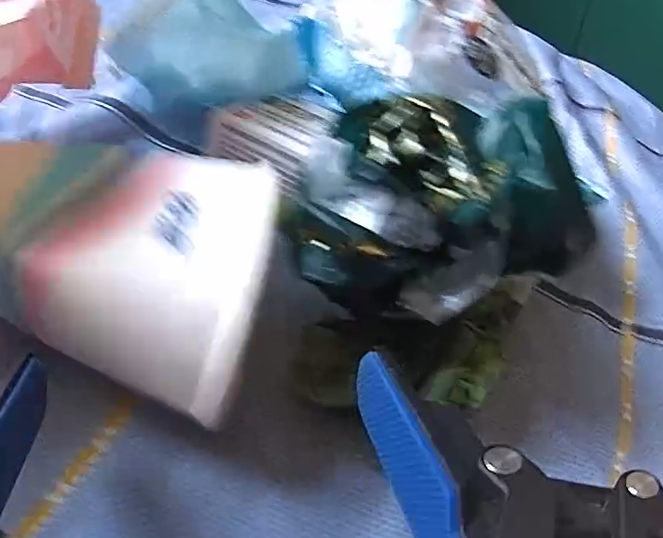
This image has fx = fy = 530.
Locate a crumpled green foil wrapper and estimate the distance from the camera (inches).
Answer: (428, 178), 5 inches
